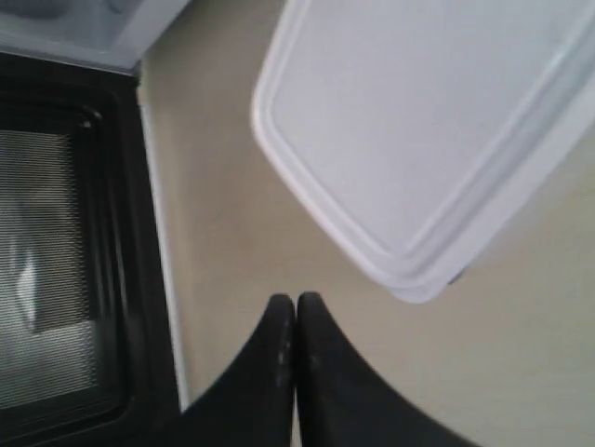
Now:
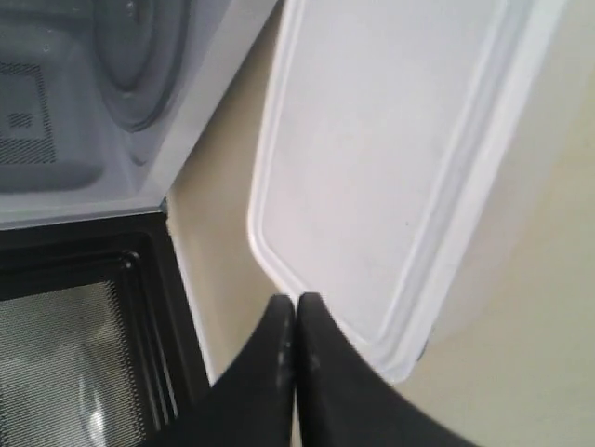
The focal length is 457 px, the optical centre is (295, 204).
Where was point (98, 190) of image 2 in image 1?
[62, 29]
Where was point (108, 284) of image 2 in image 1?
[62, 138]
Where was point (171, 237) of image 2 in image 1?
[140, 106]
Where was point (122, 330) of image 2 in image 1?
[72, 194]
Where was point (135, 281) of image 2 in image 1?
[92, 145]
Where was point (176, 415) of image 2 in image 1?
[121, 292]
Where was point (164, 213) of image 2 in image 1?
[135, 79]
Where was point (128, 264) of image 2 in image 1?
[87, 123]
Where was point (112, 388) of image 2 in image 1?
[53, 253]
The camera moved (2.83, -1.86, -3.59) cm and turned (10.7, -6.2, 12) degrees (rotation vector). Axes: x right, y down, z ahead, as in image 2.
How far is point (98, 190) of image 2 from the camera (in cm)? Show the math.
In image 1: (62, 29)
Lens distortion: small
Without the rotation = (62, 29) rotated by (-10.7, 6.2, -12) degrees = (109, 169)
Shift in y = 169 - 190 = -21 px
Pixels from centre = 169 - 204 = -35 px
Depth = (focal length · move down - pixels from centre · move ahead) / shift = (457 · (-1.86) - (-35) · (-3.59)) / (-21) = (-850.02 - 125.65) / (-21) = -975.67 / (-21) = 46.5 cm
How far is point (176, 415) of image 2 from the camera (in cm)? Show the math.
In image 1: (121, 292)
Lens distortion: small
Without the rotation = (121, 292) rotated by (-10.7, 6.2, -12) degrees = (198, 411)
Shift in x = 198 - 176 = 22 px
Pixels from centre = 198 - 295 = -97 px
Depth = (focal length · move right - pixels from centre · move ahead) / shift = (457 · 2.83 - (-97) · (-3.59)) / 22 = (1293.31 - 348.23) / 22 = 945.08 / 22 = 43.0 cm
